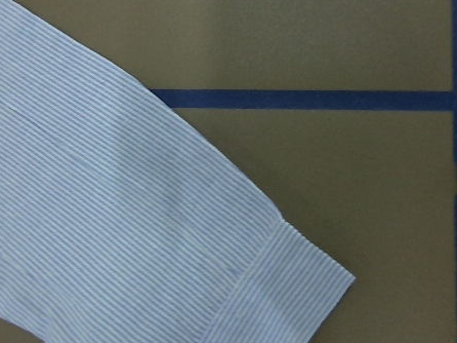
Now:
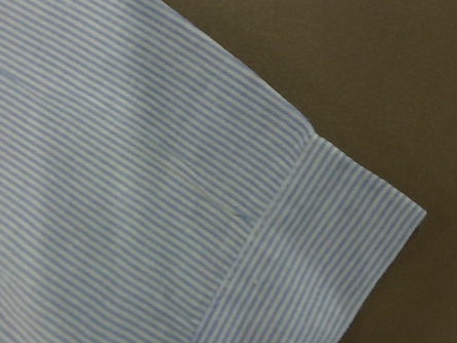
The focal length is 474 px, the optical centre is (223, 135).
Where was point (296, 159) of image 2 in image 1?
[269, 235]
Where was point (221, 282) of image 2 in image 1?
[215, 315]
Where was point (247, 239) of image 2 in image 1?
[234, 287]
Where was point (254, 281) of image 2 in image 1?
[235, 316]
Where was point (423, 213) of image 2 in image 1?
[353, 278]
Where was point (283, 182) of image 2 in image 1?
[260, 249]
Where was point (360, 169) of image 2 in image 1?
[310, 245]
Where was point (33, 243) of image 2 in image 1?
[92, 279]
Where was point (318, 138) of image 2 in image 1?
[284, 222]
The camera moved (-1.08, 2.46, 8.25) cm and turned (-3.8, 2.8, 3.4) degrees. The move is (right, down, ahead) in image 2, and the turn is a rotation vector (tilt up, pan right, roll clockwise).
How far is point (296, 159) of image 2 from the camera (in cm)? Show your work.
In image 1: (269, 235)
Lens distortion: small
Without the rotation = (269, 235) rotated by (3.8, -2.8, -3.4) degrees = (250, 200)
Shift in x = 250 - 296 = -46 px
Pixels from centre = 250 - 223 = 27 px
Depth = (focal length × move right - pixels from centre × move ahead) / shift = (474 × (-1.08) - 27 × 8.25) / (-46) = (-511.92 - 222.75) / (-46) = -734.67 / (-46) = 16.0 cm
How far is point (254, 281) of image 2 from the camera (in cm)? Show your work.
In image 1: (235, 316)
Lens distortion: small
Without the rotation = (235, 316) rotated by (3.8, -2.8, -3.4) degrees = (221, 280)
Shift in x = 221 - 254 = -33 px
Pixels from centre = 221 - 223 = -2 px
Depth = (focal length × move right - pixels from centre × move ahead) / shift = (474 × (-1.08) - (-2) × 8.25) / (-33) = (-511.92 - (-16.5)) / (-33) = -495.42 / (-33) = 15.0 cm
